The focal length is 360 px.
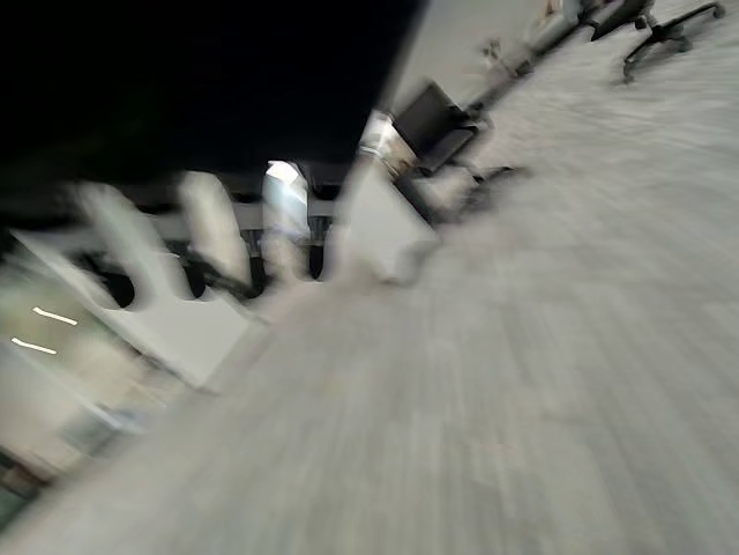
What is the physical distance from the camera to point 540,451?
216 mm

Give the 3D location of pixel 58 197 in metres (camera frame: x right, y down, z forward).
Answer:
(-0.051, -0.017, 0.063)

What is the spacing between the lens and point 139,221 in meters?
0.074

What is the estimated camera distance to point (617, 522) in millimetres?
162

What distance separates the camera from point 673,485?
6.26 inches

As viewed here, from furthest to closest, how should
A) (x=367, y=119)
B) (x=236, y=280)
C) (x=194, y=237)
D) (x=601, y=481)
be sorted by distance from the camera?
1. (x=601, y=481)
2. (x=236, y=280)
3. (x=194, y=237)
4. (x=367, y=119)

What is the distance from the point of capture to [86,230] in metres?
0.072

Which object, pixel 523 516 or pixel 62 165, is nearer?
pixel 62 165

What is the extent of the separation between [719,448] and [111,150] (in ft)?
0.803

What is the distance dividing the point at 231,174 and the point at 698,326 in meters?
0.277

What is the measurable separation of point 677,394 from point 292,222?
0.226 metres

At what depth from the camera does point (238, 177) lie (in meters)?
0.070

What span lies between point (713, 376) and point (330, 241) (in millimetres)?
223

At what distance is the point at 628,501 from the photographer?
16.6cm

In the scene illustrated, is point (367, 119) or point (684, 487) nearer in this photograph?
point (367, 119)

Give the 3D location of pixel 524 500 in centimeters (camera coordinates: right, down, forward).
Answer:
(9.6, 11.1, 20.0)

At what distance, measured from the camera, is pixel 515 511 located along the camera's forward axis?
197 mm

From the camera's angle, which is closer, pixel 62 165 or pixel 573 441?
pixel 62 165

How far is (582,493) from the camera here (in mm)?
183

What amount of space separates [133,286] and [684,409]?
28.1 centimetres

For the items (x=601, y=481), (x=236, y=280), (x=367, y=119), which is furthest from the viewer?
(x=601, y=481)

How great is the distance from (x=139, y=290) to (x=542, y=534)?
23.2 cm

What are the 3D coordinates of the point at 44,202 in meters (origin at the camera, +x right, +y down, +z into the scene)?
(-0.053, -0.017, 0.063)
